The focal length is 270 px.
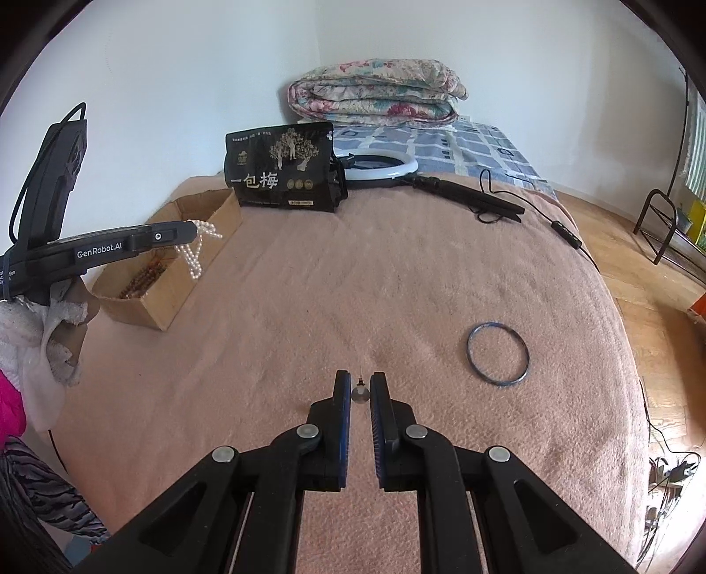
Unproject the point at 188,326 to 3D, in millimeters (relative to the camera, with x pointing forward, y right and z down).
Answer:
(281, -200, 24)

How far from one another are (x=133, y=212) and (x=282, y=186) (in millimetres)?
438

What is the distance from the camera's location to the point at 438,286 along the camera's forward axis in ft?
0.978

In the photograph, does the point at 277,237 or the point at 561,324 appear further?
the point at 277,237

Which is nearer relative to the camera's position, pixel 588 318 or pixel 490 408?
pixel 490 408

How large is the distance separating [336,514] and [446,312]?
0.216m

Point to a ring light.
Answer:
(382, 165)

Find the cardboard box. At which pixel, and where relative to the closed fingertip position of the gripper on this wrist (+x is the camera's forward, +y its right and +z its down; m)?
(177,287), offset (0.159, -0.225, -0.061)

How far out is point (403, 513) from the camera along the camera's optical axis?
15.4 centimetres

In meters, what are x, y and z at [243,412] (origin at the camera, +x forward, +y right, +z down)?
(0.213, -0.099, 0.093)

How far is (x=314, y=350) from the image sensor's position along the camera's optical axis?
25.3cm

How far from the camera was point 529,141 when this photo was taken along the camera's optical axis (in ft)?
3.665

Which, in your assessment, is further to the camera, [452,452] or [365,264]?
[365,264]

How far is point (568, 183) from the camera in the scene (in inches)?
46.76

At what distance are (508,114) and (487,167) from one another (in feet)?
3.185

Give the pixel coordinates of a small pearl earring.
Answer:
(359, 393)

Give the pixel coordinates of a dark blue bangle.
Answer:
[497, 353]

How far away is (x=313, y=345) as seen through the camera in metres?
0.257

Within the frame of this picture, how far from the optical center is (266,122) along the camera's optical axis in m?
0.891

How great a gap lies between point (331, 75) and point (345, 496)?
124.1 centimetres

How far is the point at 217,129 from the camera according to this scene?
66.7 cm

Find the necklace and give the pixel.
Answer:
[197,256]
